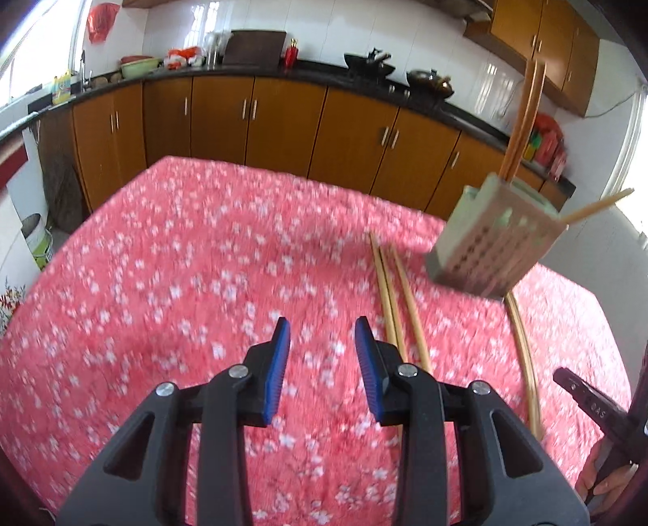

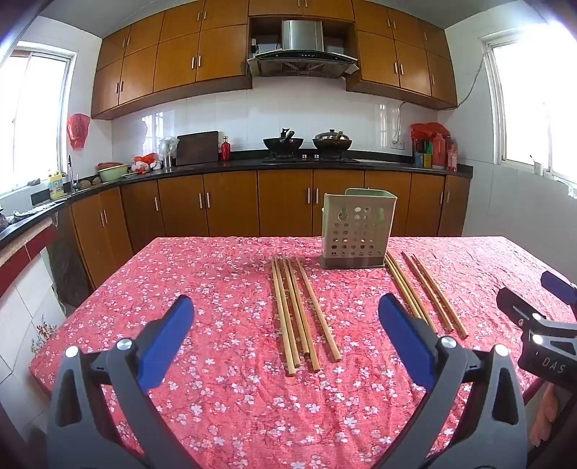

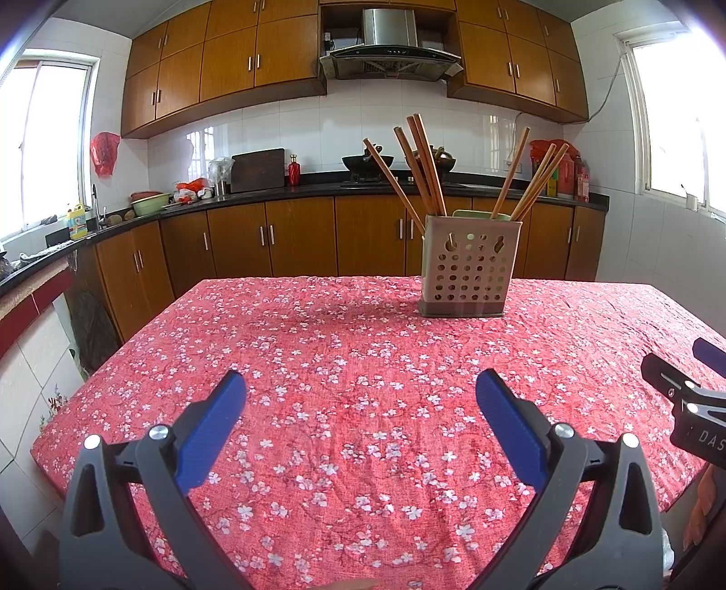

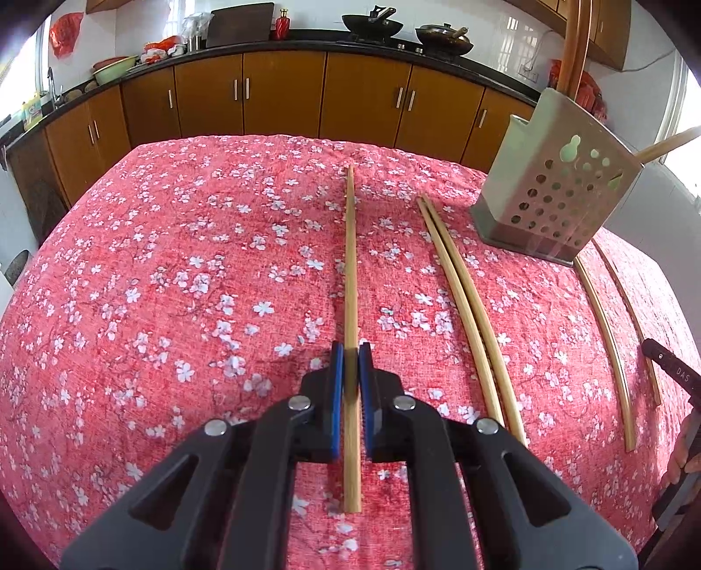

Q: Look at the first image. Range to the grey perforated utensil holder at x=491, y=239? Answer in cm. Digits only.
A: 22
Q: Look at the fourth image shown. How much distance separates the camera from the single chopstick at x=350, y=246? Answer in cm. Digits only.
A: 17
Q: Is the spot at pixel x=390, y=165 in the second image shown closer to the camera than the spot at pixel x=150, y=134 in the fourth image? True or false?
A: false
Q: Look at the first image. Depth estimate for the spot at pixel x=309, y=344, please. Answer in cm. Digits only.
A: 19
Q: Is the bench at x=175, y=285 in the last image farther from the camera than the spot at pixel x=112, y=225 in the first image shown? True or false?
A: false
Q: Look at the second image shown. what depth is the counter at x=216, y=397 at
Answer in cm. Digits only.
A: 17
